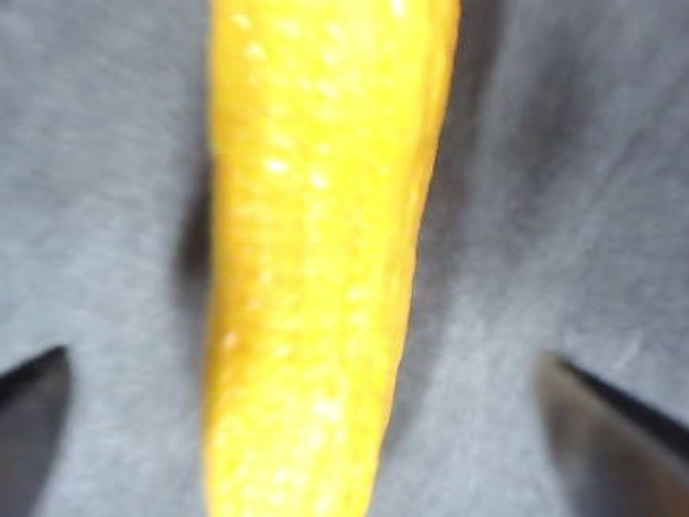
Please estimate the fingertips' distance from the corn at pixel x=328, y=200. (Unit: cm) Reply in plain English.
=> Right now, the corn at pixel x=328, y=200 is 3.5 cm from the gripper tips.
